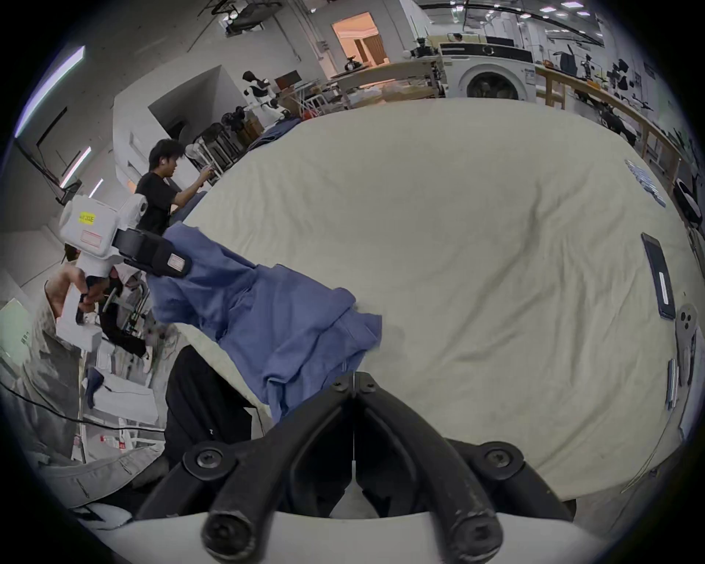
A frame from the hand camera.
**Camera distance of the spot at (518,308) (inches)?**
8 inches

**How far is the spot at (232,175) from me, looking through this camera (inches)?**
32 inches

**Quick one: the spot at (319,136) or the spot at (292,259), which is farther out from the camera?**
The spot at (319,136)

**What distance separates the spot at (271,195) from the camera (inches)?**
20 inches

